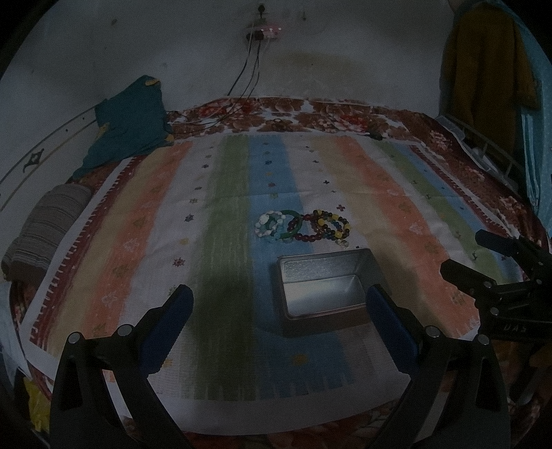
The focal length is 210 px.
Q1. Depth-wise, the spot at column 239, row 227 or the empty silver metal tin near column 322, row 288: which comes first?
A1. the empty silver metal tin near column 322, row 288

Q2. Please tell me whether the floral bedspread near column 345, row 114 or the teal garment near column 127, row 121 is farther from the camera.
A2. the floral bedspread

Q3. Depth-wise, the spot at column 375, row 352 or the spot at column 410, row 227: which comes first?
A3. the spot at column 375, row 352

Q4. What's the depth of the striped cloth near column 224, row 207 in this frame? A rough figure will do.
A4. 458 millimeters

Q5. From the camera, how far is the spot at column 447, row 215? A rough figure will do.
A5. 475 millimeters

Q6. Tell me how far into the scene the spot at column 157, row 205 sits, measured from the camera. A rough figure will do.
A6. 458 millimeters

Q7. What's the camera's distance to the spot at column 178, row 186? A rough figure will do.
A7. 514 millimeters

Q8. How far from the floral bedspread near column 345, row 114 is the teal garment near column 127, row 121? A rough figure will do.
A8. 1046 millimeters

